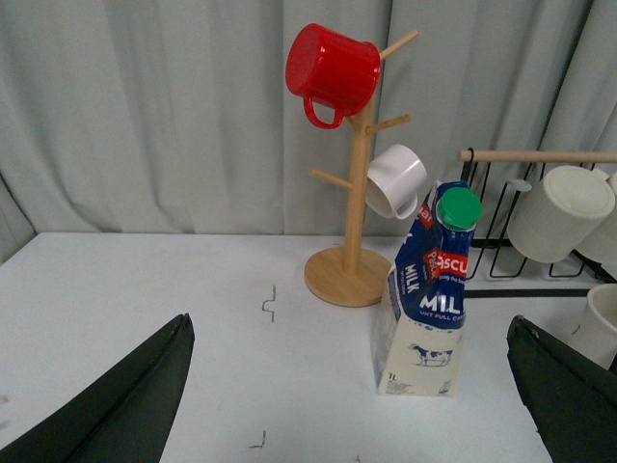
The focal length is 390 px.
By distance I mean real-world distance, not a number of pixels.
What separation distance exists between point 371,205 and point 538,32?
277mm

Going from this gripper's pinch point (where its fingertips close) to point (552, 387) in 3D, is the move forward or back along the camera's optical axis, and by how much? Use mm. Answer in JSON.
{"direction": "back", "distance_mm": 19}

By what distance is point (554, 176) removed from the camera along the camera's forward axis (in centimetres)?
42.7

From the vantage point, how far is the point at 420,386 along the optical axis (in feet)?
1.174

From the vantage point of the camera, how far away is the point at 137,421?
0.074 metres

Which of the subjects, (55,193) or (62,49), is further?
(55,193)

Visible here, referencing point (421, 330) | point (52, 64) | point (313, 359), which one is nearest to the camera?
point (421, 330)

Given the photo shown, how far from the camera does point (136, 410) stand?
0.073 metres

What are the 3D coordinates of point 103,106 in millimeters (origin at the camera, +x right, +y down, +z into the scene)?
(-254, -163, 475)

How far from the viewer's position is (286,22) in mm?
427

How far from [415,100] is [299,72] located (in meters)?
0.189

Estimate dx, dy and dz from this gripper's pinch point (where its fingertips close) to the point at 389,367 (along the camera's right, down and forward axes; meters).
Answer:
(0.065, 0.097, 0.247)

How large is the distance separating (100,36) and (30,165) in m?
0.217

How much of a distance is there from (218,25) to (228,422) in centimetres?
41.3

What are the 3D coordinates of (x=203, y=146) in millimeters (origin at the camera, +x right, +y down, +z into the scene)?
(-138, -121, 509)

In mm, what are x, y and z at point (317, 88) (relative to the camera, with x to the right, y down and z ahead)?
(9, -137, 354)

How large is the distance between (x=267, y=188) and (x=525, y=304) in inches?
14.91

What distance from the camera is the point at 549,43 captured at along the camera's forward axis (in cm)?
45.2

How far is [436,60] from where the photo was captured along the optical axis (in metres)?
0.452

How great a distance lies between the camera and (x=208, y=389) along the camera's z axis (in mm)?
375

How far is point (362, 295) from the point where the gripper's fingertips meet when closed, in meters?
0.385

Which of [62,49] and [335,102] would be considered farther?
[62,49]

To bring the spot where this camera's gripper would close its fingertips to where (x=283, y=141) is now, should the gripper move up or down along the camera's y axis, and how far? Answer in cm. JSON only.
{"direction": "up", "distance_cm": 14.6}

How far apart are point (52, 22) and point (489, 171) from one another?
562mm

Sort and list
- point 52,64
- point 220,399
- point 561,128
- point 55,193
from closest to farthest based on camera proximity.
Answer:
point 220,399
point 52,64
point 561,128
point 55,193

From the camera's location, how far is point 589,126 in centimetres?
50.9

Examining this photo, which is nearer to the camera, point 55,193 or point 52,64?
point 52,64
